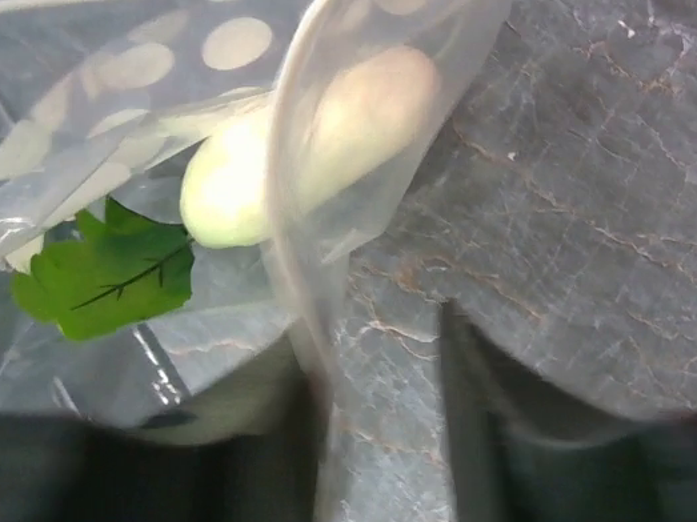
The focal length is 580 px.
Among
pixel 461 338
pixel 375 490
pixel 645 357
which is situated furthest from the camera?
pixel 375 490

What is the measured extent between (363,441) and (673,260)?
0.168 meters

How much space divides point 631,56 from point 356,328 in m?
0.180

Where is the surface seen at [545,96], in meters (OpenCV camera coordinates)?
(0.092, -0.076, 0.258)

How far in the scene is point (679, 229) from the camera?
0.777 feet

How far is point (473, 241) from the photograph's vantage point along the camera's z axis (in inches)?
10.62

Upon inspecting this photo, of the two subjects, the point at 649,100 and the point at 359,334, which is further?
the point at 359,334

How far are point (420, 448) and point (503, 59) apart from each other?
0.190m

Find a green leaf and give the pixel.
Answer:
(107,276)

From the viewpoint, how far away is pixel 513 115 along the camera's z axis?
0.264 m

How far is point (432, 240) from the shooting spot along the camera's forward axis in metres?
0.277

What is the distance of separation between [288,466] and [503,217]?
20.0 centimetres

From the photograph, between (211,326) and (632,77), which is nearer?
(632,77)

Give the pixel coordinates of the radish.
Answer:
(341, 136)

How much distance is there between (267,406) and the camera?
0.269 ft

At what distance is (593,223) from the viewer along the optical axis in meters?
0.250

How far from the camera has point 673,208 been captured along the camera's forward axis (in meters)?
0.238

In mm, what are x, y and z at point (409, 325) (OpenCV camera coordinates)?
(30, 31, 281)

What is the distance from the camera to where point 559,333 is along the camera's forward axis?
0.836ft
